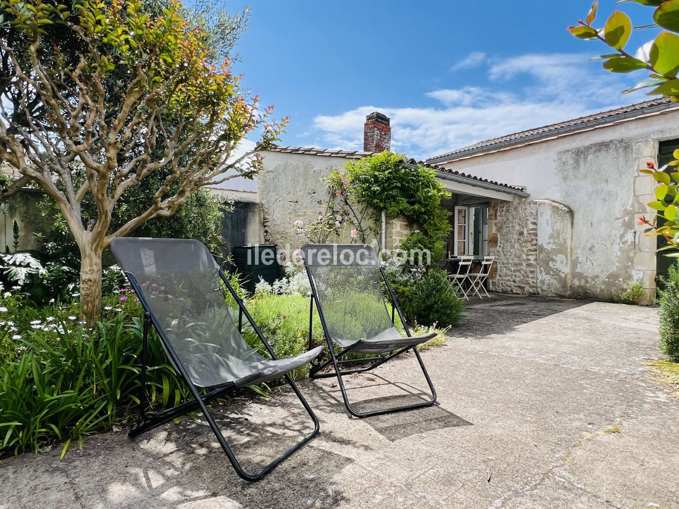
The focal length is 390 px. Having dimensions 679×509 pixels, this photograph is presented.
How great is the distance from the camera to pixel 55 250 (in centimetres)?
518

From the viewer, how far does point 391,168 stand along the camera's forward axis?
6.51 meters

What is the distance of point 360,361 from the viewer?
355 centimetres

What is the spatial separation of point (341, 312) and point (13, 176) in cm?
561

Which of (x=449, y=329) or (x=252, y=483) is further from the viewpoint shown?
(x=449, y=329)

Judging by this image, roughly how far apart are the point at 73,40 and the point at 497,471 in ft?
18.9

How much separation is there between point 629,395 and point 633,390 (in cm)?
15

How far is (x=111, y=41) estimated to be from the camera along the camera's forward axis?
10.4ft

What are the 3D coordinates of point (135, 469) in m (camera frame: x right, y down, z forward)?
(-1.05, 1.11, 2.04)

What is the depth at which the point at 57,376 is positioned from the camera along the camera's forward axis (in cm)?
257

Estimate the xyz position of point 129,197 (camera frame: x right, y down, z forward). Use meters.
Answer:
(-2.90, -0.79, 5.46)

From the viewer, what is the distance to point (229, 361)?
8.56 feet

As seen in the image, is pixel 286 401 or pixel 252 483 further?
pixel 286 401

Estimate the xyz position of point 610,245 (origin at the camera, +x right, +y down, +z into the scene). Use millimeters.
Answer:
(5987, -205, 8734)

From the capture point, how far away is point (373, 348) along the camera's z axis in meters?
2.92

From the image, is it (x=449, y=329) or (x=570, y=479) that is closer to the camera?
(x=570, y=479)

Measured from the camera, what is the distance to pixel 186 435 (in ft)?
7.97

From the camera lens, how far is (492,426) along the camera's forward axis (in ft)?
8.44

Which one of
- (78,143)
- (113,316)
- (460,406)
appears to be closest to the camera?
(460,406)

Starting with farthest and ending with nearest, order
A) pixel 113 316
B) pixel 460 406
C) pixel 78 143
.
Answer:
pixel 78 143 > pixel 113 316 > pixel 460 406

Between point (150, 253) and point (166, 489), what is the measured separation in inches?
54.7

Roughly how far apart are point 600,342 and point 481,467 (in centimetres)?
388

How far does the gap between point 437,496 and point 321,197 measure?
6.48 metres
